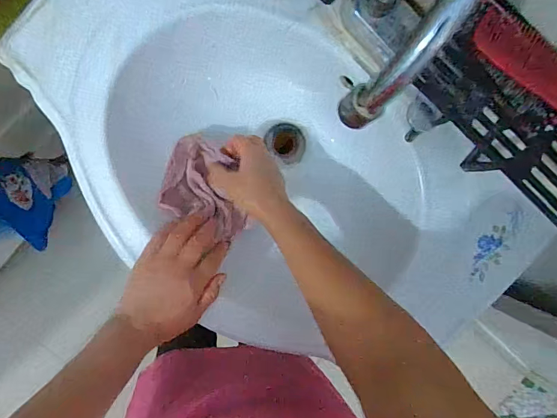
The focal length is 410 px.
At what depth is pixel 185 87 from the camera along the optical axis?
18.97 inches

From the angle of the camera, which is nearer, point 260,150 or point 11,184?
point 260,150

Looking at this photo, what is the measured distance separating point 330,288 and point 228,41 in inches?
11.88

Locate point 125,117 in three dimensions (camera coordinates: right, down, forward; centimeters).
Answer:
(-17.4, -10.3, 45.2)

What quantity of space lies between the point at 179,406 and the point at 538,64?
46.9 cm

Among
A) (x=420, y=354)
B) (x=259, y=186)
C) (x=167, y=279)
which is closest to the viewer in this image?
(x=420, y=354)

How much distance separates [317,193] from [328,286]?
0.193 metres

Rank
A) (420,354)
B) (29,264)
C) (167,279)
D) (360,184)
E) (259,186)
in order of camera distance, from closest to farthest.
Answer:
1. (420,354)
2. (167,279)
3. (259,186)
4. (360,184)
5. (29,264)

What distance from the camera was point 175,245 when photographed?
0.427 metres

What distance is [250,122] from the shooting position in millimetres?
539

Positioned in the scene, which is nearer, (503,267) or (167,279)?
(167,279)

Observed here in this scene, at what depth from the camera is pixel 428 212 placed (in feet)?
1.594

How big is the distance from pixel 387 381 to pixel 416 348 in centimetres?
4.0

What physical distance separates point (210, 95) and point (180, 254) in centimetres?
20.4

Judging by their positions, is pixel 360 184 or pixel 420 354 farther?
pixel 360 184

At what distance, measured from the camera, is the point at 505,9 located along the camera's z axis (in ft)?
1.163

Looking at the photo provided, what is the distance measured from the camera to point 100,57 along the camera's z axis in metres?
0.426

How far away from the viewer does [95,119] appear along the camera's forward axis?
0.433 m

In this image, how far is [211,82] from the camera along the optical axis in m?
0.493

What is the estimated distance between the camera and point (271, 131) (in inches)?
22.83

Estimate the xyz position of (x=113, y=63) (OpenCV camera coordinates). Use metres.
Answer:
(-0.177, -0.155, 0.427)

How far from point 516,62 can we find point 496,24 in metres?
0.037

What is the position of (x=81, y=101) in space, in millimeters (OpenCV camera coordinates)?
(-212, -115, 427)
